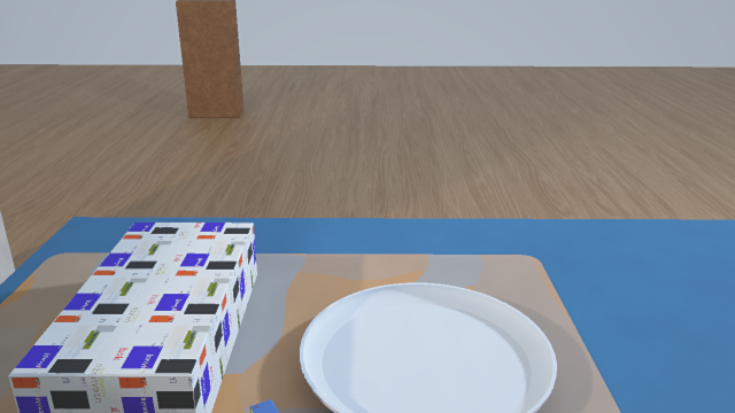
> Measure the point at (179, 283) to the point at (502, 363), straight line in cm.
roughly 19.8 centimetres
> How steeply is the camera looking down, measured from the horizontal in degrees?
roughly 23°
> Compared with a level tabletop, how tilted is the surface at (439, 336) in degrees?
roughly 0°
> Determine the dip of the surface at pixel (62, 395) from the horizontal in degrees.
roughly 90°
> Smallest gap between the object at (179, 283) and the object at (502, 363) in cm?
roughly 4.4 centimetres
